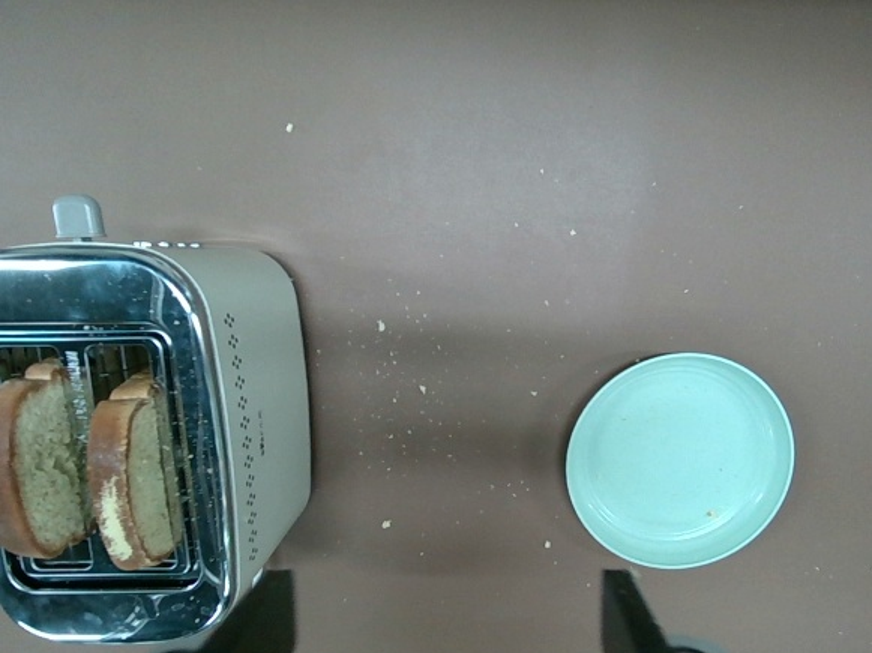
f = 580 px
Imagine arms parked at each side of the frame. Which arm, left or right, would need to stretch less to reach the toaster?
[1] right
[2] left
2
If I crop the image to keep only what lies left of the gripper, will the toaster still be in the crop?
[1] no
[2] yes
2
